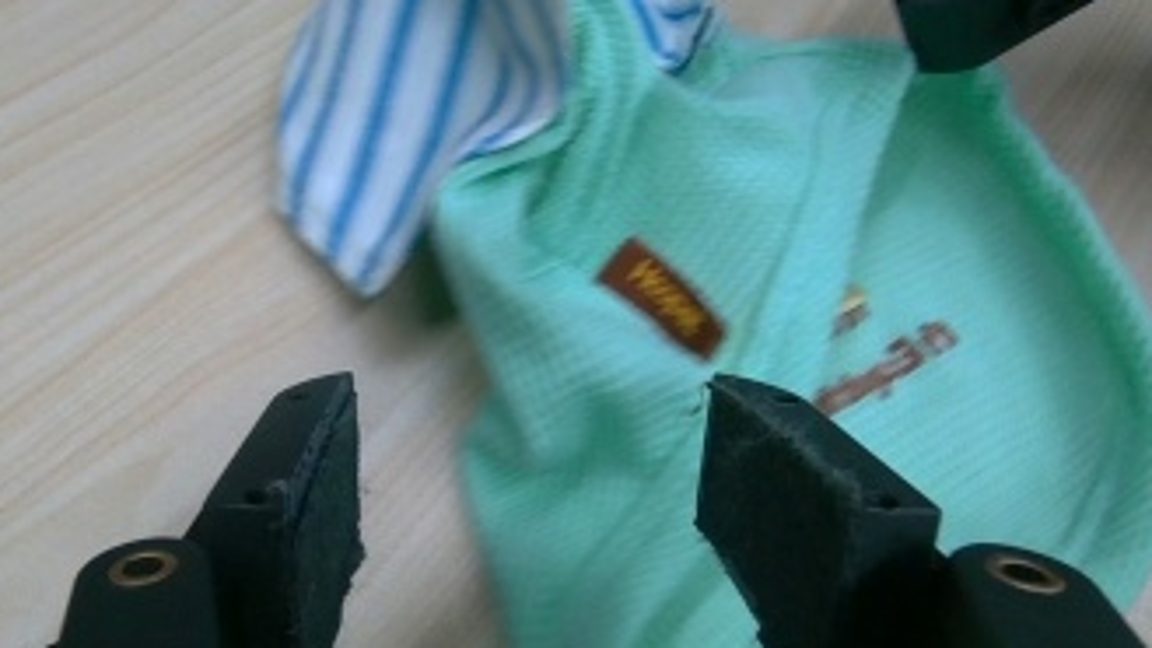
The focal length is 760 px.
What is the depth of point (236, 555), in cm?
7.1
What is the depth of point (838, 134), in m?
0.166
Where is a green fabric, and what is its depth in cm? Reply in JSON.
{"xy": [807, 169], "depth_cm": 16.1}
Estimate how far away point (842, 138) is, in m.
0.166
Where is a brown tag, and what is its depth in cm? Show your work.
Position in the image: (639, 274)
Edges: (613, 256), (718, 343)
Size in pixels = √((718 - 613)² + (343 - 256)²) = 136 px
True size ≈ 2.8 cm
Depth = focal length × true size / size in pixels = 760 × 2.8 / 136 = 15.6 cm
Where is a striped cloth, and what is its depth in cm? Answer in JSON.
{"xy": [425, 75], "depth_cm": 17.4}
